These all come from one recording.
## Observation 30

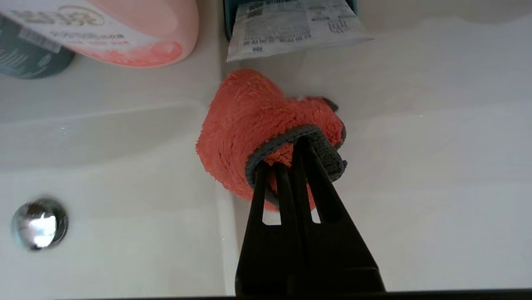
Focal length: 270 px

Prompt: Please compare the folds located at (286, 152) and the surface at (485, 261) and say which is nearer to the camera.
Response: folds located at (286, 152)

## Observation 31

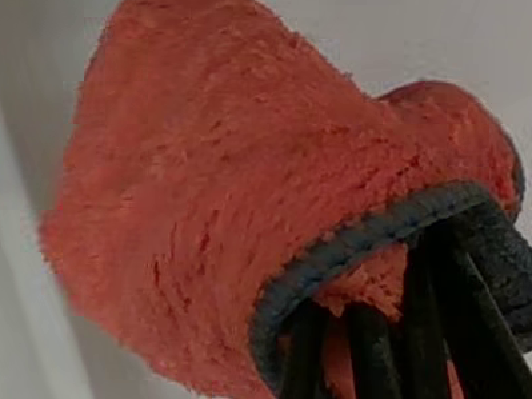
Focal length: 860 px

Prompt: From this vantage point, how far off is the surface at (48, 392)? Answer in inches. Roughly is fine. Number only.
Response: 13

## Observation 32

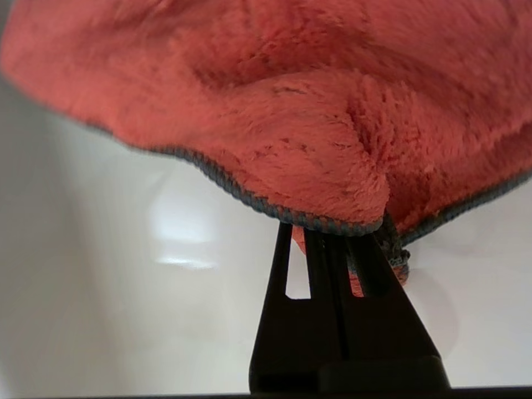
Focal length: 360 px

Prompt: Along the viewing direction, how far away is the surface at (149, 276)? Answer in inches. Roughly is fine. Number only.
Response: 8

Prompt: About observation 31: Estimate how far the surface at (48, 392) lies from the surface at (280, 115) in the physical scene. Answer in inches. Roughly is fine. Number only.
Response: 9

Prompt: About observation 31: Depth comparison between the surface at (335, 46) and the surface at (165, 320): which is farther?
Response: surface at (335, 46)

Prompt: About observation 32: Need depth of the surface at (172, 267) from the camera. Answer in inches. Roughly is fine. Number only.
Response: 8

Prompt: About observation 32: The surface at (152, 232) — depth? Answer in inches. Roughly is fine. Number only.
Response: 7

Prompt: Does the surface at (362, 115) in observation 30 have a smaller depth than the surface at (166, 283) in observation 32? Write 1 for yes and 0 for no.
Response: 0

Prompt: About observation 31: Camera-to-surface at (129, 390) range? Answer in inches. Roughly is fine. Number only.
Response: 14

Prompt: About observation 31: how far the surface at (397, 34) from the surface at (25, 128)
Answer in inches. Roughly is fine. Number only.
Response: 6

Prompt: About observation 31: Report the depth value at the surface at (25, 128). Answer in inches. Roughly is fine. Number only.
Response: 13

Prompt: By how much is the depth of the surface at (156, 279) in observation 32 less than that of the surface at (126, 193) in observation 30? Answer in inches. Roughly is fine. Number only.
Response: 6

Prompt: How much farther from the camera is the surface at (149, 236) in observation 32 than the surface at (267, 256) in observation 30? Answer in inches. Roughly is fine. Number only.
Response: 5

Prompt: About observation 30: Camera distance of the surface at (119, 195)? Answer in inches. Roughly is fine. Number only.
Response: 14

